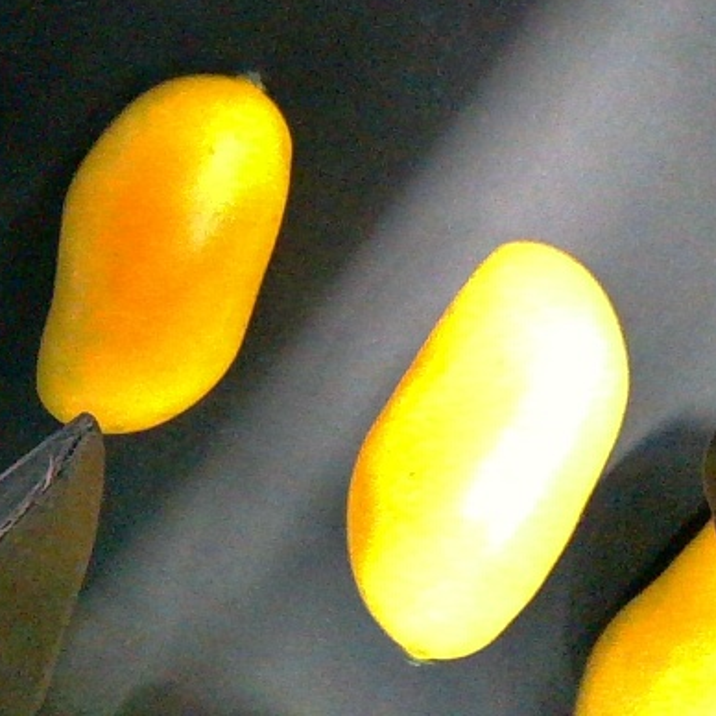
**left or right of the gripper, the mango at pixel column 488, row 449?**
right

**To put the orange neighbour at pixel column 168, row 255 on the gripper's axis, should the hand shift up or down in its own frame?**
down

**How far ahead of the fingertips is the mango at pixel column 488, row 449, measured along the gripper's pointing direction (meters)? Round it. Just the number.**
0.06

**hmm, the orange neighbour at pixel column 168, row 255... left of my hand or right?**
left

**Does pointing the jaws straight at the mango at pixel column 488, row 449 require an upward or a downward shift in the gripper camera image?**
down

